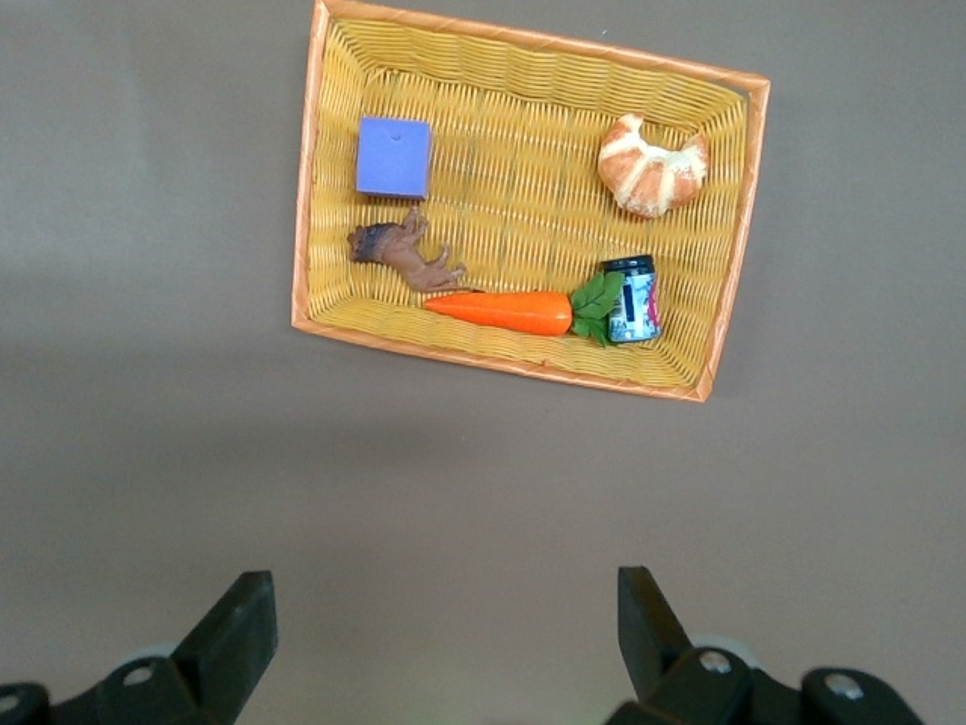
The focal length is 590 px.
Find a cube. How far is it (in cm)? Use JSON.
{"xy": [394, 144], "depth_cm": 50.1}
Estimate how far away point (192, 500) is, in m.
0.627
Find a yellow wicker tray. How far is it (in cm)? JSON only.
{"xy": [518, 104], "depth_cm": 55.1}
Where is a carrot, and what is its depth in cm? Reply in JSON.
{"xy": [538, 313], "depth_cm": 55.1}
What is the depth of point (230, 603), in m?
0.129
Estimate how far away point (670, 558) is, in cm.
62.3
